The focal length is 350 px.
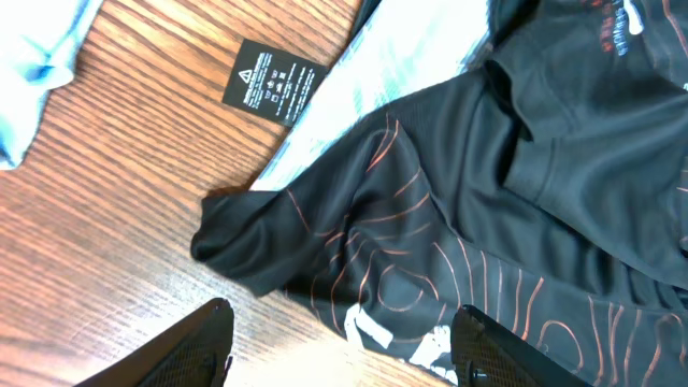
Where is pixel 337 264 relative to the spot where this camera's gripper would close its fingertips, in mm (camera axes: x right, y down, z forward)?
(-3, 0, 74)

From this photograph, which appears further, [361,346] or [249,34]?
[361,346]

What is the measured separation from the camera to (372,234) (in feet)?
0.553

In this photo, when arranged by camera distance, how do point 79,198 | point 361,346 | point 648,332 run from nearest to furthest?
1. point 79,198
2. point 361,346
3. point 648,332

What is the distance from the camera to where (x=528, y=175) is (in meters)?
0.170

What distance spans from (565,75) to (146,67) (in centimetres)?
19.3

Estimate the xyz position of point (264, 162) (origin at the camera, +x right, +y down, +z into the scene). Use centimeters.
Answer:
(-3.7, -1.4, 16.0)

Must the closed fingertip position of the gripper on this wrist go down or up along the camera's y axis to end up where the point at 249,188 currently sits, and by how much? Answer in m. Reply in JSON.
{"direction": "up", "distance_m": 0.036}

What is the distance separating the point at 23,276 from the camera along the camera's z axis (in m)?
0.153

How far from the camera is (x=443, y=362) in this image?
7.22 inches

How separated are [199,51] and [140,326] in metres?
0.129

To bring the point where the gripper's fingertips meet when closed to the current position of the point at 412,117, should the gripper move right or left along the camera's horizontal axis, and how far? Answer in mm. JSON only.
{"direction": "right", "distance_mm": 33}

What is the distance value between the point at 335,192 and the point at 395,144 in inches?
1.42

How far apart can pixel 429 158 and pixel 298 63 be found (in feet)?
0.245

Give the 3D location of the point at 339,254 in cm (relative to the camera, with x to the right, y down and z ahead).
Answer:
(-0.3, 2.9, 16.9)

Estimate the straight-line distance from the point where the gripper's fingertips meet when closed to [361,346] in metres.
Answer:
0.096

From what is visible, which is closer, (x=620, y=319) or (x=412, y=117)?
(x=412, y=117)

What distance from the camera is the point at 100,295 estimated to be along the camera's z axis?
0.158m

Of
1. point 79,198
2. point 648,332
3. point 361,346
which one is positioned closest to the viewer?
point 79,198

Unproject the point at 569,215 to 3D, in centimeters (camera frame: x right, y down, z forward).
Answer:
(11.3, 1.1, 17.5)

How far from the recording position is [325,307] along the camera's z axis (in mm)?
172

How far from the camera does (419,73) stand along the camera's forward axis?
16.2 centimetres

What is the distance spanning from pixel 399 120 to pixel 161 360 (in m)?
0.134

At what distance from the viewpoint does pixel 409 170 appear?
6.56 inches

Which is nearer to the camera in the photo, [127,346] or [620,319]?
[127,346]

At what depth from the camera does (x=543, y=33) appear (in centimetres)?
16.4

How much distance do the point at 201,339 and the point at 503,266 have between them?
6.16 inches
